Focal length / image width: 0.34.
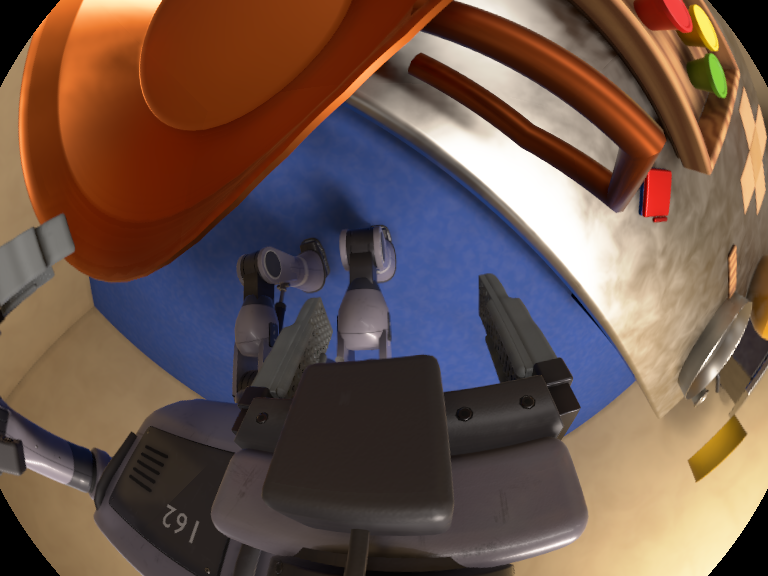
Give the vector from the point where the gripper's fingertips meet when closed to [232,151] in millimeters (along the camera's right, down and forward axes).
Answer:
(-117, -106, -13)

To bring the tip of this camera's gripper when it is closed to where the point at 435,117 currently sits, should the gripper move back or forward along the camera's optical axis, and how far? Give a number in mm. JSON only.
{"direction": "forward", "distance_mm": 28}

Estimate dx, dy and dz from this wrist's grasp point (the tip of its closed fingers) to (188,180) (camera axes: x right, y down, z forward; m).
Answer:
(-0.159, -0.092, -0.010)

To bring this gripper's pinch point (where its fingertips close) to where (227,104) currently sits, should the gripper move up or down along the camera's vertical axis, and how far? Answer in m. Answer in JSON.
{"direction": "up", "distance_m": 0.186}

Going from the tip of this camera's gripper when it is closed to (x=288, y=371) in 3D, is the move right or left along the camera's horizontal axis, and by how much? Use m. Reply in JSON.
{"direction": "left", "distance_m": 0.051}

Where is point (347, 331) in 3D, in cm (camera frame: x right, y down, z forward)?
(-7.7, 9.2, 54.2)

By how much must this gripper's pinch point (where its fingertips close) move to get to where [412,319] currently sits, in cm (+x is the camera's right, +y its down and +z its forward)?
(12.9, 14.3, 110.8)

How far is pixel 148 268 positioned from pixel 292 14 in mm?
241

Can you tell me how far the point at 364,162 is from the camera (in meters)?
0.922

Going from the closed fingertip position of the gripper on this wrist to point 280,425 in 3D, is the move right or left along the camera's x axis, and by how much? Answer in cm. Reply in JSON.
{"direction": "left", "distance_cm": 4.1}

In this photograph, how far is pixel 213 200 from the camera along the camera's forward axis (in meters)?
0.108

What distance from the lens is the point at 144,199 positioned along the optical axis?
0.144 m

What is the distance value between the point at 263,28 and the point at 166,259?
0.232 m

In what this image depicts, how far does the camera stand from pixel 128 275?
9.6 centimetres

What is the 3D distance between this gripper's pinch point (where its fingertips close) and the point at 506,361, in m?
0.073

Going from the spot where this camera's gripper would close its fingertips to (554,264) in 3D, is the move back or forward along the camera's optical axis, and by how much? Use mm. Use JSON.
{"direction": "forward", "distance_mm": 91}

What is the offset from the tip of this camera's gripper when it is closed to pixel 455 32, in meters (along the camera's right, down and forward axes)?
(0.014, -0.097, -0.102)

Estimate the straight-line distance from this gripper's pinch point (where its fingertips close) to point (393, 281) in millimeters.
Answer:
1013

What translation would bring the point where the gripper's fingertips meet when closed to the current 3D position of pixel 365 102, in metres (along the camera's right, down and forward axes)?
(-0.026, -0.168, 0.026)

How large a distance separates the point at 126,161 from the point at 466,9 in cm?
30.5
